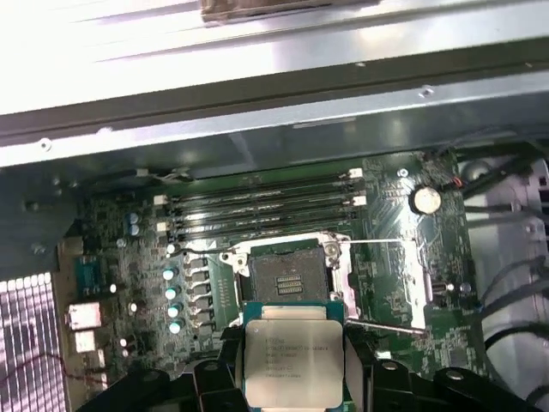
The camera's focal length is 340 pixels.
* **depth to the point at (x=334, y=396):** 14.2 centimetres
* **camera range to the point at (x=351, y=94):** 11.9 centimetres
* **depth reading for the point at (x=305, y=112):** 12.0 centimetres
